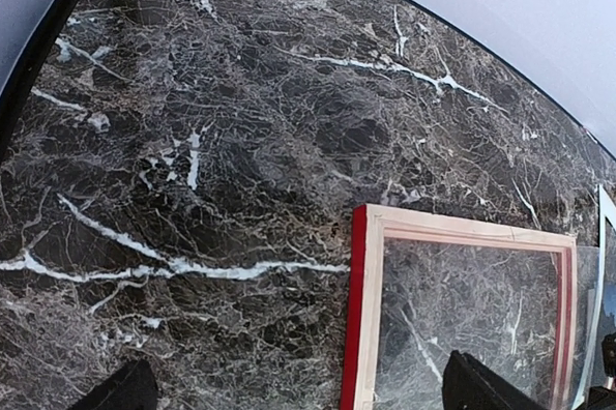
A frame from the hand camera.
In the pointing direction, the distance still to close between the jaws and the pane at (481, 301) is 16.7cm.
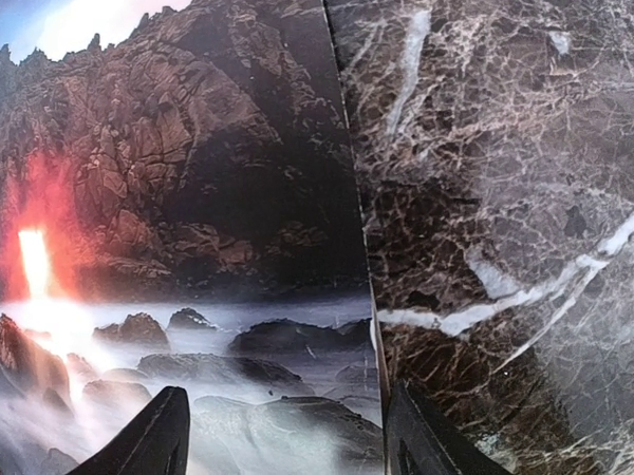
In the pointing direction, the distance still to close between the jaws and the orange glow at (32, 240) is 5.8cm.
